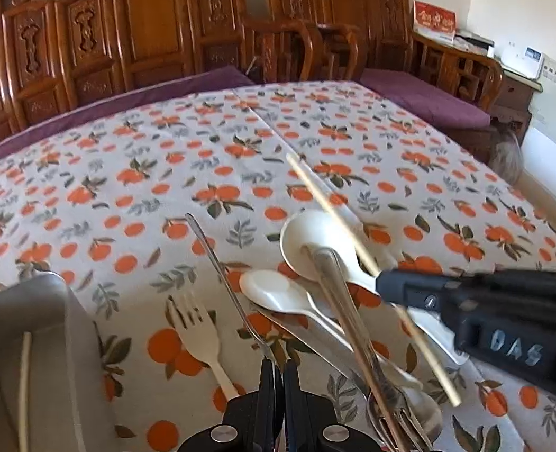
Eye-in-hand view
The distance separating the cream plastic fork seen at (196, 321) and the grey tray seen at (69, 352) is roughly 4 inches.
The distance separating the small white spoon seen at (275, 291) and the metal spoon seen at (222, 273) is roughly 2 inches.
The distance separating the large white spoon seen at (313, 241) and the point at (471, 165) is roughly 13 inches.
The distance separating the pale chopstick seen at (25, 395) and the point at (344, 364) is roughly 9 inches.
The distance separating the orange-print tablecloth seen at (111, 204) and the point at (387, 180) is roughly 12 inches.
